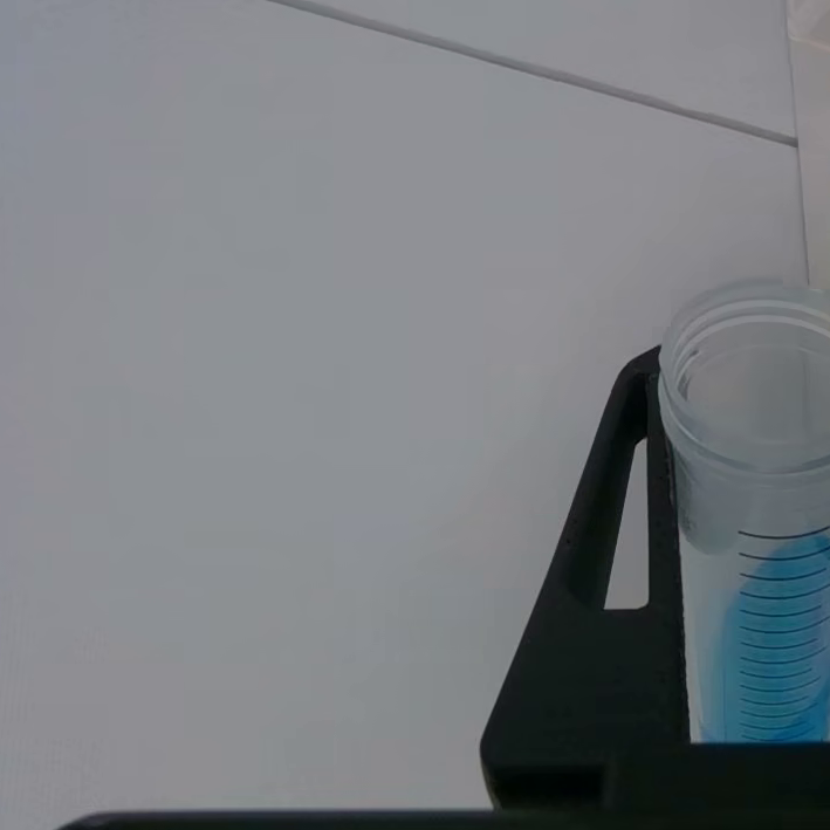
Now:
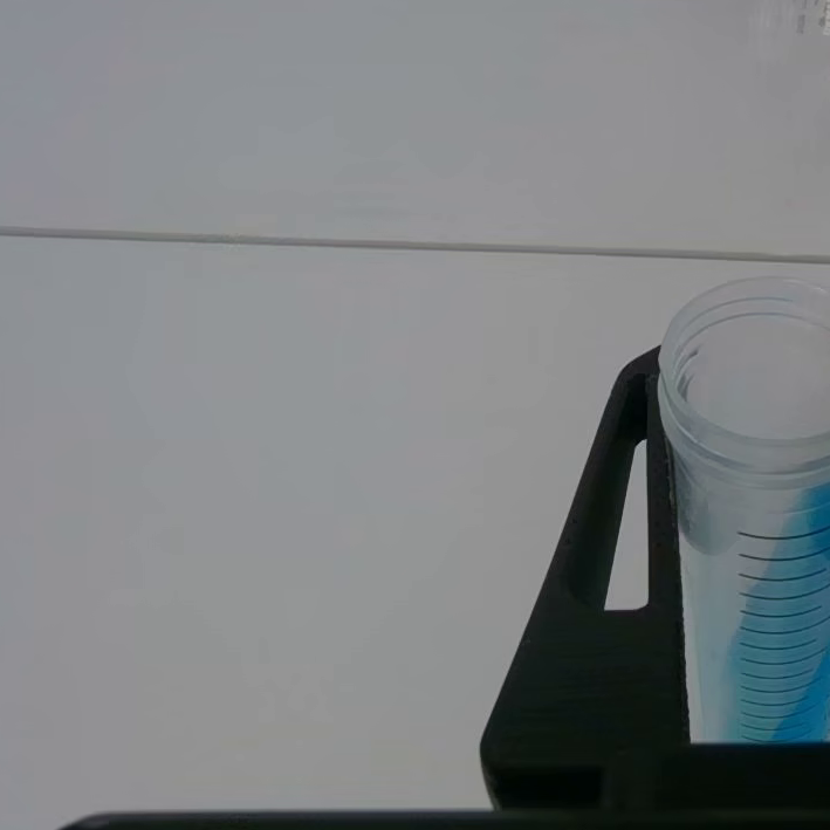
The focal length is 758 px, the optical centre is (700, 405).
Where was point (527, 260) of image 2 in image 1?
[393, 38]
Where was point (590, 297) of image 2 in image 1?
[468, 102]
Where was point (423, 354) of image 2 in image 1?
[249, 126]
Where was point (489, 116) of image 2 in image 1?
out of view
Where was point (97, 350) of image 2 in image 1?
out of view
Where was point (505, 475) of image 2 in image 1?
[349, 295]
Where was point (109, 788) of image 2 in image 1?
out of view
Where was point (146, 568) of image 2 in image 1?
out of view
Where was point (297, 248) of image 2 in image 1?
out of view
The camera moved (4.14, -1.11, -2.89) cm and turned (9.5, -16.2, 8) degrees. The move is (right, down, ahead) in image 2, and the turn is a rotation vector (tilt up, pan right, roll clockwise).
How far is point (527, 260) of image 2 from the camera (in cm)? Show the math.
Match in image 1: (393, 38)
Lens distortion: small
Without the rotation = (393, 38) rotated by (-9.5, 16.2, -8) degrees = (599, 229)
Disparity in x = 599 - 527 = 72 px
Pixels from centre = 599 - 700 = -101 px
Depth = (focal length · move right - pixels from centre · move ahead) / disparity = (758 · 4.14 - (-101) · (-2.89)) / 72 = (3138.12 - 291.89) / 72 = 2846.23 / 72 = 39.5 cm
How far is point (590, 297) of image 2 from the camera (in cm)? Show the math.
Match in image 1: (468, 102)
Lens distortion: small
Without the rotation = (468, 102) rotated by (-9.5, 16.2, -8) degrees = (667, 268)
Disparity in x = 667 - 590 = 77 px
Pixels from centre = 667 - 700 = -33 px
Depth = (focal length · move right - pixels from centre · move ahead) / disparity = (758 · 4.14 - (-33) · (-2.89)) / 77 = (3138.12 - 95.37) / 77 = 3042.75 / 77 = 39.5 cm
